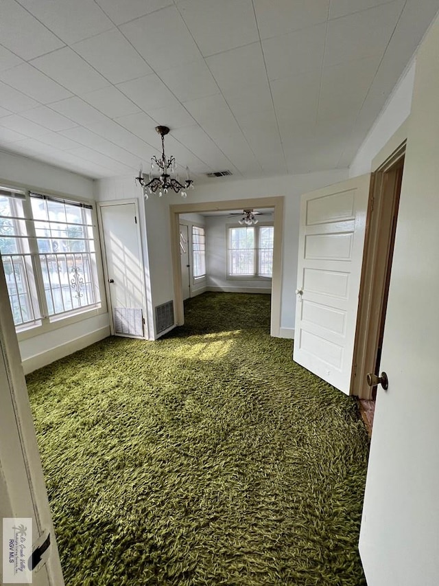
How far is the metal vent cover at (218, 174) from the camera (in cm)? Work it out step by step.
Edge pixels: (206, 175), (231, 172)
Actual span ~ 38.1 cm
Apparent span = sqrt((231 - 206)**2 + (175 - 172)**2) = 25 px
Focal length ~ 240 px
Distance from the camera = focal length * actual span / apparent span = 240 * 38.1 / 25 = 365.8 cm
